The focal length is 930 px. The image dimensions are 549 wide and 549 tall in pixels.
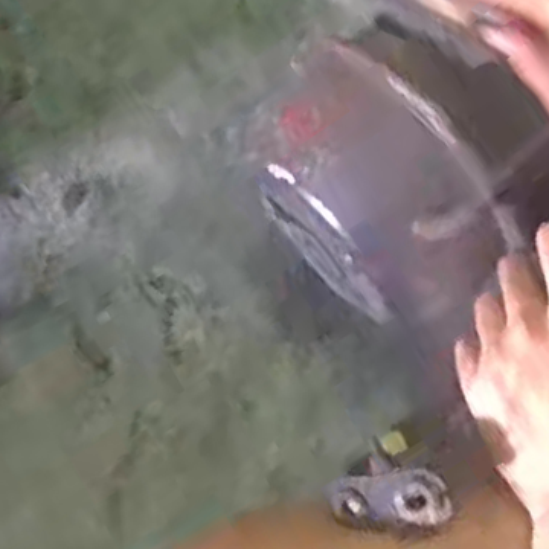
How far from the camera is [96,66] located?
690 millimetres

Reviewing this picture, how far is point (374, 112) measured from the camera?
0.478 meters

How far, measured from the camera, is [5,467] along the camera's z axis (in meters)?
0.600

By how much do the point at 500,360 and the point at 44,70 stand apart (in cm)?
41.1

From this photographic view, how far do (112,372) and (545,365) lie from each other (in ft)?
0.958

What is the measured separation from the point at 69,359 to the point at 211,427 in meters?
0.103

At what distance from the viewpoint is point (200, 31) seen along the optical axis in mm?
695

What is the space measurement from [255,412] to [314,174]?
0.197 m

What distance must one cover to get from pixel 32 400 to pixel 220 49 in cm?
28.3

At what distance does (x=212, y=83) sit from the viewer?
0.680 meters

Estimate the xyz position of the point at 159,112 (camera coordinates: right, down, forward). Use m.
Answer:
(-0.085, -0.120, 0.676)

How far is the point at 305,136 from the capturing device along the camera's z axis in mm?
491

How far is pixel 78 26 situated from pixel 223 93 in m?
0.129

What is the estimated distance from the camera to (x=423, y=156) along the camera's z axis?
469 millimetres

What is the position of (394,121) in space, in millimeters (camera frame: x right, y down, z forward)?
(62, -80, 474)

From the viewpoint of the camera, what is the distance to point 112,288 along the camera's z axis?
63.4 cm

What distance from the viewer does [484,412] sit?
461 mm

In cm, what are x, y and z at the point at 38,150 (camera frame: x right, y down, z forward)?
(-16.8, -8.9, 66.2)
